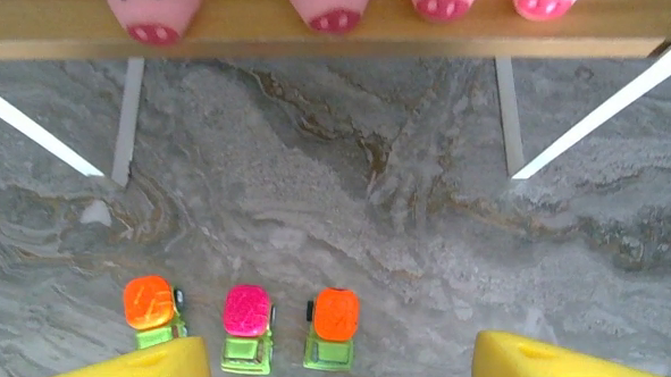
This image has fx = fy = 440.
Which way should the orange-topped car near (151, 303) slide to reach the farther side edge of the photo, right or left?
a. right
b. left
a
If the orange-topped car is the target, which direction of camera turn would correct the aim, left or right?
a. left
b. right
a
